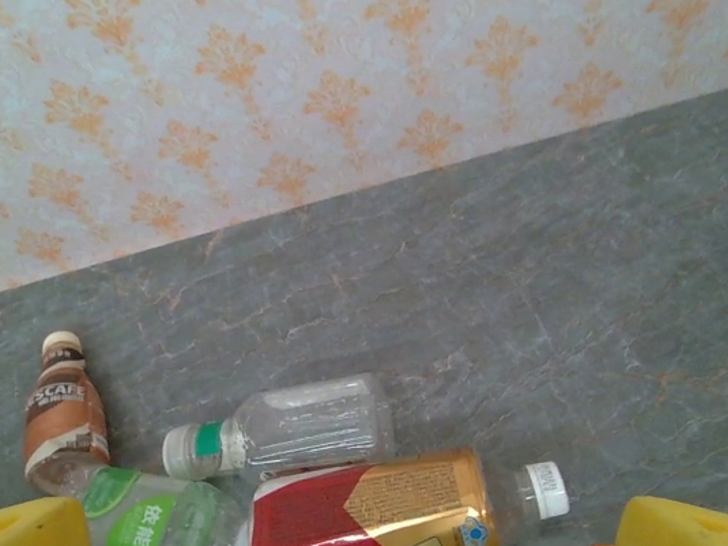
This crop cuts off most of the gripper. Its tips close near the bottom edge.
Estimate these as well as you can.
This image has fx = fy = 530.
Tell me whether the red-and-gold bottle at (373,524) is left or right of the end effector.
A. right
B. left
A. right
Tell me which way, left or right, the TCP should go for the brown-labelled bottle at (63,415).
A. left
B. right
A. left
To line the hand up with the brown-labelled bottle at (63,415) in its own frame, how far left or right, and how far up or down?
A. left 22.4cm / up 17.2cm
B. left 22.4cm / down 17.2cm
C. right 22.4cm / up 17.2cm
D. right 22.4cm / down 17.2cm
B. left 22.4cm / down 17.2cm
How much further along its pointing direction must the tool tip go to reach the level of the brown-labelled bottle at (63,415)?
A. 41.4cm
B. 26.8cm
B. 26.8cm
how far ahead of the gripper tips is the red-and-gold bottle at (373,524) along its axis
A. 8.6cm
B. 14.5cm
B. 14.5cm
